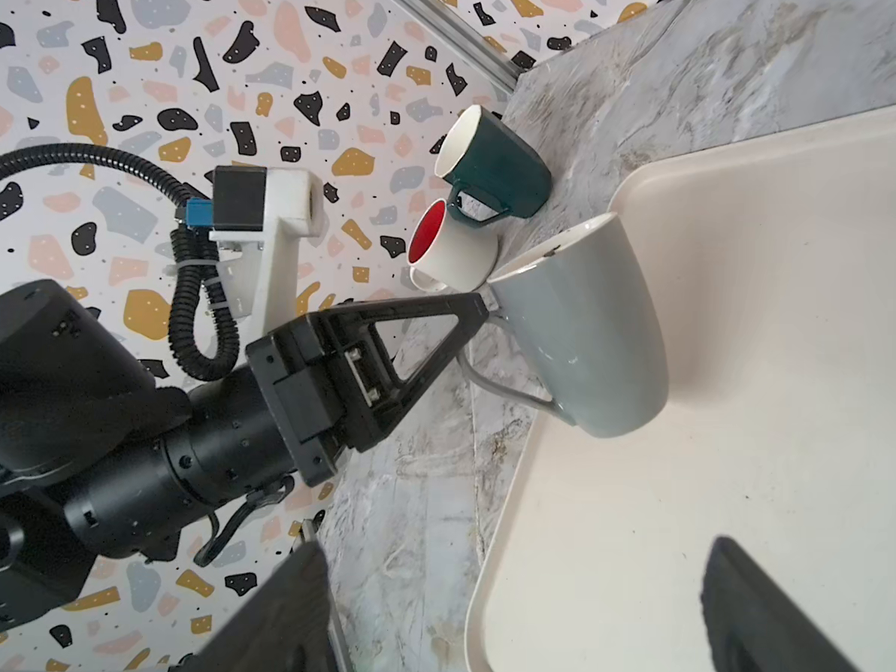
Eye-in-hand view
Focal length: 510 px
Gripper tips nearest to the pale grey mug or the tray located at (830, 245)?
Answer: pale grey mug
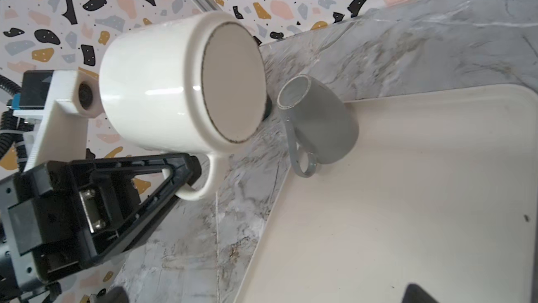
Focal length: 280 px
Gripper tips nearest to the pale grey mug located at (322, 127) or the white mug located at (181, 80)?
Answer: white mug
